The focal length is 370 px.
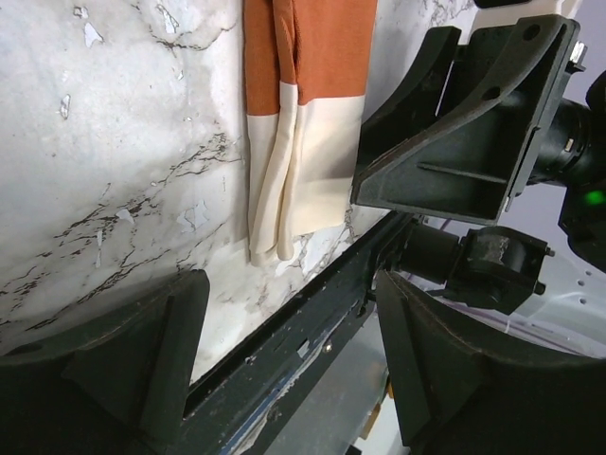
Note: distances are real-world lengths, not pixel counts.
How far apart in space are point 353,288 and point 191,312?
252 millimetres

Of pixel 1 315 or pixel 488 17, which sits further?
pixel 488 17

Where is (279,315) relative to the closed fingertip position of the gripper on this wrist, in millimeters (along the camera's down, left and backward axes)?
(39, 12, -111)

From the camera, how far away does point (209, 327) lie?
175mm

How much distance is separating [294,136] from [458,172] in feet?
0.300

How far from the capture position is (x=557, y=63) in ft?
0.565

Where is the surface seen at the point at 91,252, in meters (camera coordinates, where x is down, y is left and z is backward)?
(0.006, 0.063, -0.108)

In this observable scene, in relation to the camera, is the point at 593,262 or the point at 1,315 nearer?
the point at 1,315

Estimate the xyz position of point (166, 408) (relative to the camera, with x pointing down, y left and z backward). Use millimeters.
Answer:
(51, 41, -107)

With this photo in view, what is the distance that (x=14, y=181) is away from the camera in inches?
3.34

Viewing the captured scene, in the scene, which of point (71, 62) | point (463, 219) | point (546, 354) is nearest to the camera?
point (546, 354)

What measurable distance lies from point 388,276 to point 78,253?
0.099 m

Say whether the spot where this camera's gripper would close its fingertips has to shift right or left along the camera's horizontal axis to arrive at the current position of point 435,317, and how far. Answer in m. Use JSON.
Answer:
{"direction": "right", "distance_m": 0.039}

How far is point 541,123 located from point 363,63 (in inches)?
3.79

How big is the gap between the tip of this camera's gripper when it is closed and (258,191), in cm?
4.1

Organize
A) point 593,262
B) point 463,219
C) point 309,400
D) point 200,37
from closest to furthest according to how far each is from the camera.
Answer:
point 200,37 → point 463,219 → point 593,262 → point 309,400

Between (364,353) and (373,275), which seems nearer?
(373,275)

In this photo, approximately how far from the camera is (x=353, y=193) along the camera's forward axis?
0.592ft

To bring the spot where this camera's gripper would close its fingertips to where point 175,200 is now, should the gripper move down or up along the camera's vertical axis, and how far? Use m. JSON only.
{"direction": "up", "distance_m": 0.030}

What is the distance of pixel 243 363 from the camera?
222mm

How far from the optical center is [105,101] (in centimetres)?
9.6

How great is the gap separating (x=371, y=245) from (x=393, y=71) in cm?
17.0

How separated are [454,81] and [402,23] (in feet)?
0.192

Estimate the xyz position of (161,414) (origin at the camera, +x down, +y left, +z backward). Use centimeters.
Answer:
(5.1, 4.1, -10.4)

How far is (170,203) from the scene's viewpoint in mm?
128

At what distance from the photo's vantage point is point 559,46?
6.66 inches

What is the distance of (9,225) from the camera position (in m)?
0.087
